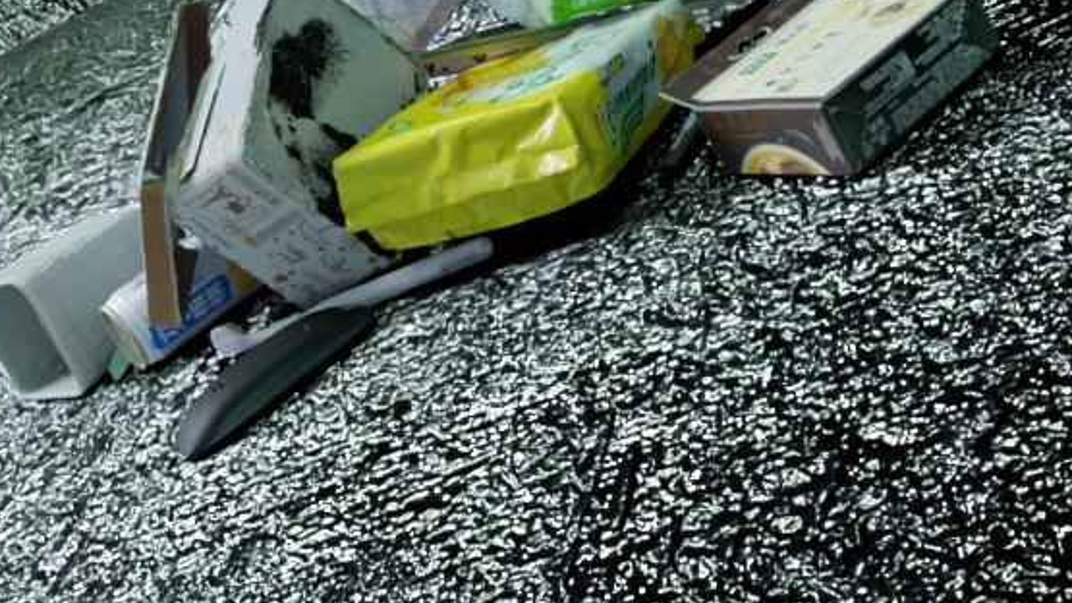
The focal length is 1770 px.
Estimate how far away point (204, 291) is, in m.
1.20
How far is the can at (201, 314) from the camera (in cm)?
116.1
